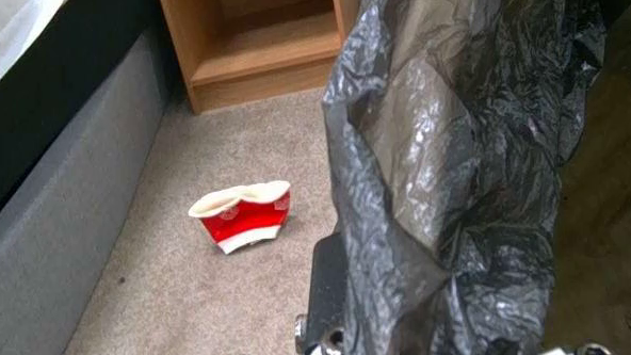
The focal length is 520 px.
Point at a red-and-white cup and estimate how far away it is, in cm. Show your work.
Pixel: (240, 216)
Endpoints: (236, 187), (249, 243)
Size in pixels = sqrt((249 - 236)^2 + (243 - 187)^2) = 57 px
Actual size: about 8.1 cm
Distance from the camera = focal length * actual size / size in pixels = 520 * 8.1 / 57 = 73.9 cm
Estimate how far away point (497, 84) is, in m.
0.13
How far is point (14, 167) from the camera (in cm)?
74.9
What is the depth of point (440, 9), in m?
0.12
